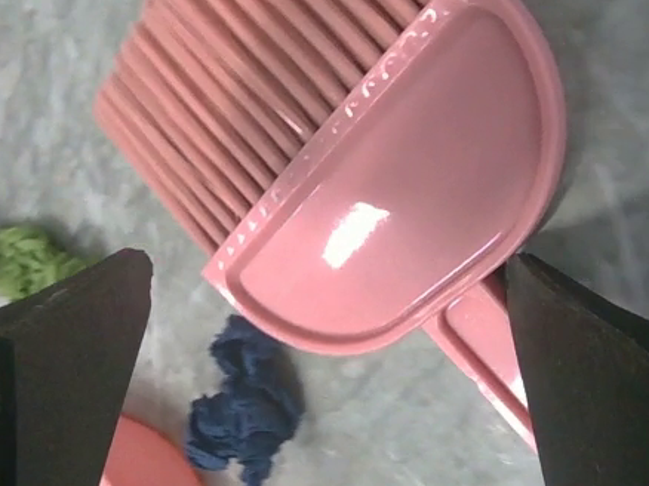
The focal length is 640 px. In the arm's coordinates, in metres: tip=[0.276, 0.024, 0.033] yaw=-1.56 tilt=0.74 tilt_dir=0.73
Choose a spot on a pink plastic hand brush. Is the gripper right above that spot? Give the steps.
Pink plastic hand brush: pixel (405, 180)
Going straight down, the gripper lands at: (357, 241)
Error right in the image ≈ 0.012 m
Error up in the image ≈ 0.018 m
Image right, in the arm's axes = (cos(yaw), sin(yaw)) = (cos(-1.56), sin(-1.56)) = (0.011, -1.000)
Image up, in the arm's axes = (-sin(yaw), cos(yaw)) = (1.000, 0.011)
Move = error right × image right + error up × image up = 0.012 × (0.011, -1.000) + 0.018 × (1.000, 0.011) = (0.018, -0.012) m
New position = tip + move = (0.276, 0.024) + (0.018, -0.012) = (0.294, 0.012) m
Distance to move = √(0.018² + (-0.012)²) = 0.022 m
Lined up (within 0.02 m)? 0.022 ≥ 0.02, so no
